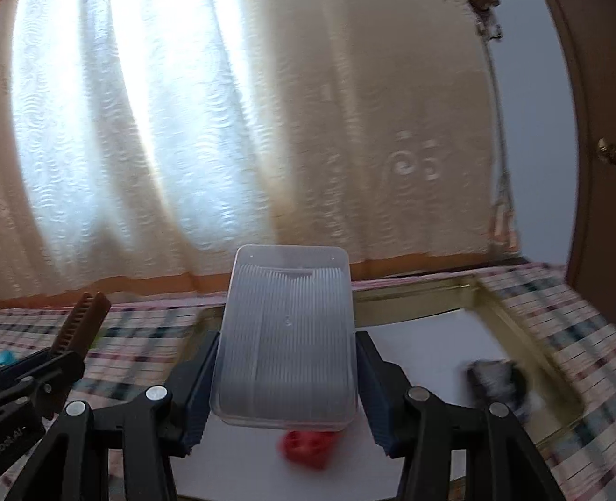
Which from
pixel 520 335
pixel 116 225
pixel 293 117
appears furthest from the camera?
pixel 116 225

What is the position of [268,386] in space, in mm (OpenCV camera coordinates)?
(-13, 46, 88)

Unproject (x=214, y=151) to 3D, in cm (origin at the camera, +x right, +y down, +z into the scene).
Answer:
(-10.9, -11.8, 31.4)

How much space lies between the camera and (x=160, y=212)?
35.0 centimetres

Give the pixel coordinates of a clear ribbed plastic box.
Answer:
(287, 339)

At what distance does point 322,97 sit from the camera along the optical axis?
30.0 cm

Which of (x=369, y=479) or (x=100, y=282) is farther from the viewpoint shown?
(x=100, y=282)

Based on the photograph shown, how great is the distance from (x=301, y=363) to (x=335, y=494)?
11.7 cm

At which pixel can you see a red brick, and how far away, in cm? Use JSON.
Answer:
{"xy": [308, 446], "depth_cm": 14.7}

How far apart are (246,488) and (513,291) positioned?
37.1 centimetres

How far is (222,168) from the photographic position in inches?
12.69

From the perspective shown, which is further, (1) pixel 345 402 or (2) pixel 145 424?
(1) pixel 345 402

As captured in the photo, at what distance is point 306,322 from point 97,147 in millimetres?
390

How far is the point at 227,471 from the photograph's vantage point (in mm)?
147

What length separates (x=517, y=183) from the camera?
398mm

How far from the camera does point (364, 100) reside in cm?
29.9

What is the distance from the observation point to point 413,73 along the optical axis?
28.2cm

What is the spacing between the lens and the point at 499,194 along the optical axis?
40.0 cm

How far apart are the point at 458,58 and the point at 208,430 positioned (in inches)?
18.91
